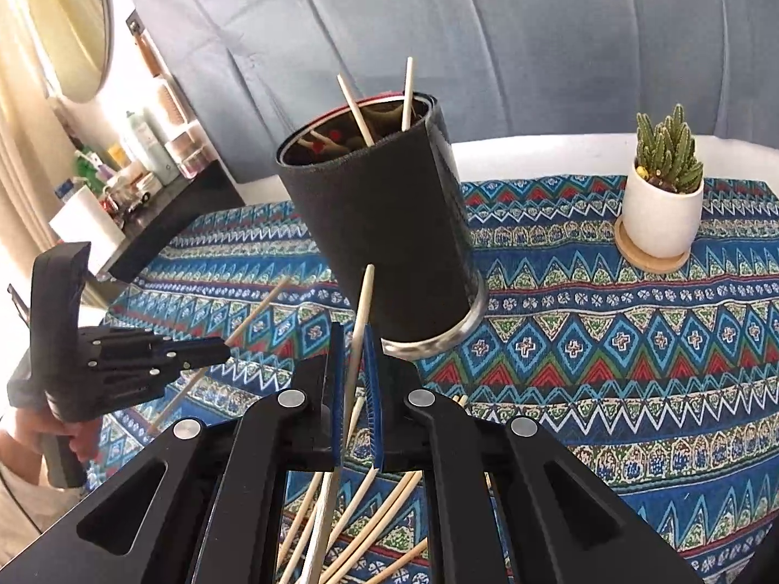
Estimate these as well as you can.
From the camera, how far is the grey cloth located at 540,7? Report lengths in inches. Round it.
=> Roughly 11 in
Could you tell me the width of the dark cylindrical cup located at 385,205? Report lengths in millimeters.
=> Roughly 94 mm
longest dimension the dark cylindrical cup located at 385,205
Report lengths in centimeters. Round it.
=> Roughly 19 cm
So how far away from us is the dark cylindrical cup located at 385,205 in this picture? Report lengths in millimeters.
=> Roughly 171 mm
